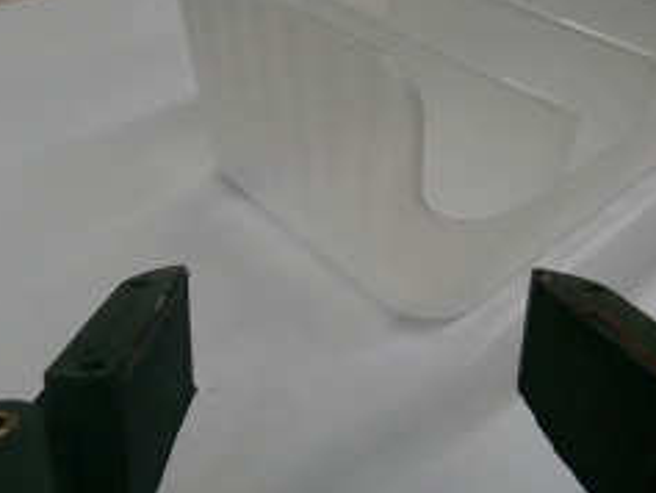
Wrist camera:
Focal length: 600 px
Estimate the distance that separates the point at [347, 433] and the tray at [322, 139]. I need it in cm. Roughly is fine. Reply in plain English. The 3D distance between the point at [347, 433] and the tray at [322, 139] comes to 9 cm.
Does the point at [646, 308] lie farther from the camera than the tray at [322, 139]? yes
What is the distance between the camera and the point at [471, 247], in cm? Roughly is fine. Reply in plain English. From where the picture was taken, the point at [471, 247] is about 17 cm away.
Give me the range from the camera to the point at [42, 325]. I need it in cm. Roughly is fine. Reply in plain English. The point at [42, 325] is at a depth of 19 cm.
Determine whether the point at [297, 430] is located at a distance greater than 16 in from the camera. no
